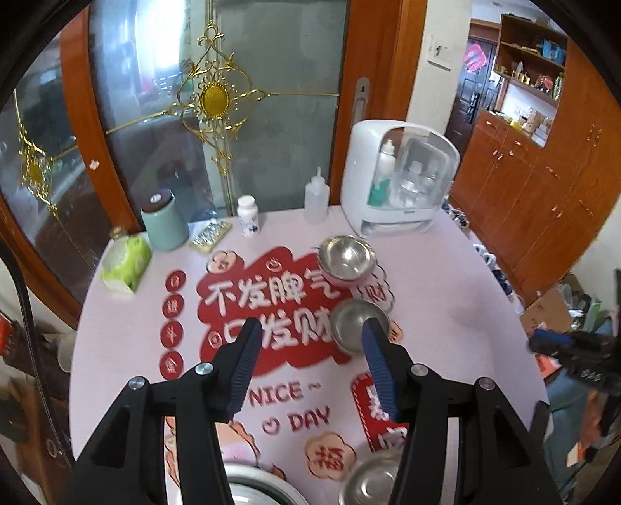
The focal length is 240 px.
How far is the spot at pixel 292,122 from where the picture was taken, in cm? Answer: The spot at pixel 292,122 sits about 51.9 cm away.
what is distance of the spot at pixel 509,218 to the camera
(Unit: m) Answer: The depth is 1.405 m.
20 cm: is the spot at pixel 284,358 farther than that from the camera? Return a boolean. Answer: True
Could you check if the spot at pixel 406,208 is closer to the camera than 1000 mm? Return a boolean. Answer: True
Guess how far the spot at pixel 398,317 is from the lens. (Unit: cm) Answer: Close to 47.4 cm.
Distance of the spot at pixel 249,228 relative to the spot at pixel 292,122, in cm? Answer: Roughly 29.0 cm.
